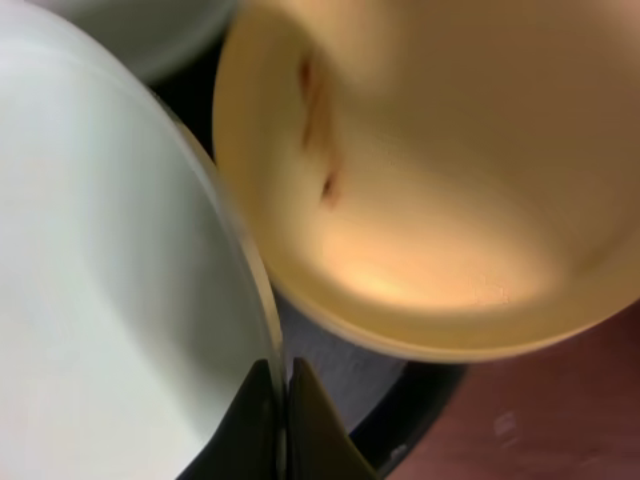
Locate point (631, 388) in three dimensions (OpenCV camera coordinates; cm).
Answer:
(14.6, 7.0, 21.9)

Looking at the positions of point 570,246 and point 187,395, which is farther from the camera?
point 570,246

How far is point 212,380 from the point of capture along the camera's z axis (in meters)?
0.109

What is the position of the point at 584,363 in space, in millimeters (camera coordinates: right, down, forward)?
(124, 58, 216)

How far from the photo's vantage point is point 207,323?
0.357 feet

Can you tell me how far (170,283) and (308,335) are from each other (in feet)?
0.333

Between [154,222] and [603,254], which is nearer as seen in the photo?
[154,222]

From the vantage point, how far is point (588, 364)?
0.216 m

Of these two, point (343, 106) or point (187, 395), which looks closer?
point (187, 395)

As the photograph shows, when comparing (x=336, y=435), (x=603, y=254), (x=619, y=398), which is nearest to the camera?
(x=336, y=435)

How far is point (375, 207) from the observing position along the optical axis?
7.40 inches

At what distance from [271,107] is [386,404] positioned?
144 millimetres

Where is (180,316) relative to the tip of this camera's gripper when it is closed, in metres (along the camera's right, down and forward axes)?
(-0.027, -0.014, 0.016)

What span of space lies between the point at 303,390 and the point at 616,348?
0.201 meters

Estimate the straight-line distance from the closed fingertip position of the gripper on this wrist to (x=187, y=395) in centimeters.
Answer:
3.0

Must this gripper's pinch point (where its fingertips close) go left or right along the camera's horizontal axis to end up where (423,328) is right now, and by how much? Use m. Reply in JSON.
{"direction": "right", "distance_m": 0.052}

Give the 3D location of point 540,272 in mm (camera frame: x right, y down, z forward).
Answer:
(87, 13, 181)

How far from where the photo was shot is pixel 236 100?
0.172m

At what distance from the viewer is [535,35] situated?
17.9 centimetres

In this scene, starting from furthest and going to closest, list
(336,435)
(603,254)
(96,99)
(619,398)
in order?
(619,398) > (603,254) > (96,99) > (336,435)

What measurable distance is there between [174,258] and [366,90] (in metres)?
0.116

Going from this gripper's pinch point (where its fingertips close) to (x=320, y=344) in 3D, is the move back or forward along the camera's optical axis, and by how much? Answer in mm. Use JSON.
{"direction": "forward", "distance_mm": 107}

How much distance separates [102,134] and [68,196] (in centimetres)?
2.1

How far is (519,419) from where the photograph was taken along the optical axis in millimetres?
215

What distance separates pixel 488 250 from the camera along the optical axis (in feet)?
0.613

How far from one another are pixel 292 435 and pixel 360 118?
14.6cm

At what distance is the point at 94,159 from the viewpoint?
110mm
